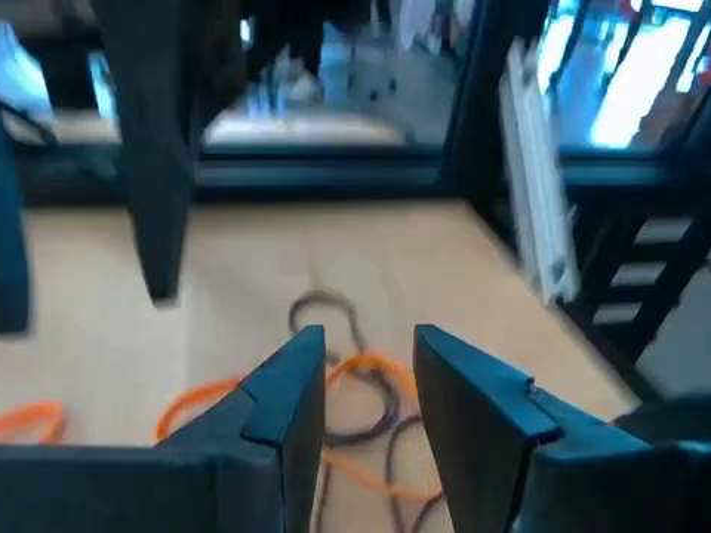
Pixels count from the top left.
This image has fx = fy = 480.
Question: Checking: how far is the spot at pixel (348, 222) from my camera right now in cm? Reply in plain English.
Answer: Somewhere near 30.9 cm.

Question: What distance is the spot at pixel (157, 256) from the camera at in cm? Reply in plain English.
Answer: I'd estimate 11.2 cm.

Question: Along the viewing direction, how far away is the spot at pixel (336, 393) in cm? Reply in plain English.
Answer: The depth is 19.6 cm.

Question: Which is closer to the camera if you compare the spot at pixel (240, 242) and the spot at pixel (387, 444)? Reply in plain English.
Answer: the spot at pixel (387, 444)

Question: distance from camera to the spot at pixel (508, 455) in cm? Reply in plain English.
Answer: 6.5 cm, roughly.

Question: Estimate depth: the spot at pixel (39, 322). I need it in cm. Reply in plain English.
Answer: About 20.9 cm from the camera.

